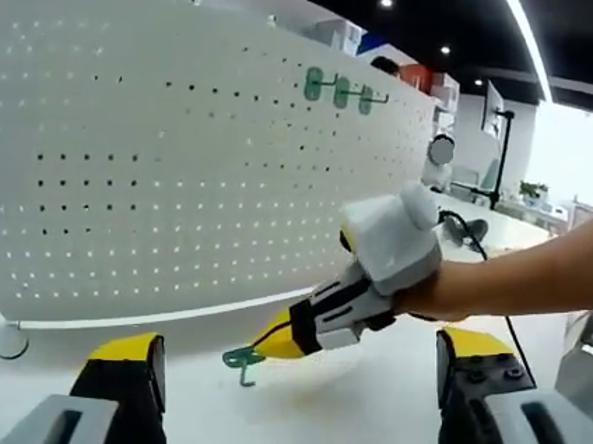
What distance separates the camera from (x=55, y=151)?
207mm

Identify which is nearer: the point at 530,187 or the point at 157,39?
the point at 157,39

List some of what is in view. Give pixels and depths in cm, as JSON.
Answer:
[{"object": "upright perforated mounting plate", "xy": [178, 164], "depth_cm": 29.0}, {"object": "hook", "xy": [245, 360], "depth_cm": 26.3}]

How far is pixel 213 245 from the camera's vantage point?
0.35m

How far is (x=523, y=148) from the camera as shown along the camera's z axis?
13.827ft

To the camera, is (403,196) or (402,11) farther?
(402,11)

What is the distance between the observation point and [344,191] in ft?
1.47

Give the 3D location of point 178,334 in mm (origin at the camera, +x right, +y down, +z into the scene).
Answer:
(-143, 140, 324)

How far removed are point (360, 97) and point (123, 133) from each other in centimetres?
32.2

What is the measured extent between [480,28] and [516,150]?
2.67m

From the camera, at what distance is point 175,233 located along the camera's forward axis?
0.32 metres

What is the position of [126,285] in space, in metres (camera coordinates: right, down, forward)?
(-0.197, 0.077, 0.299)

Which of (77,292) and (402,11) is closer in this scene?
(77,292)

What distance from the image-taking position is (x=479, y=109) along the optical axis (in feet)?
15.21

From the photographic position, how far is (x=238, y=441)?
0.670ft

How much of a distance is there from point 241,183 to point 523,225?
1714mm

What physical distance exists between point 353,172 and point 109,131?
34.2 centimetres

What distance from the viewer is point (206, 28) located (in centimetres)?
24.8
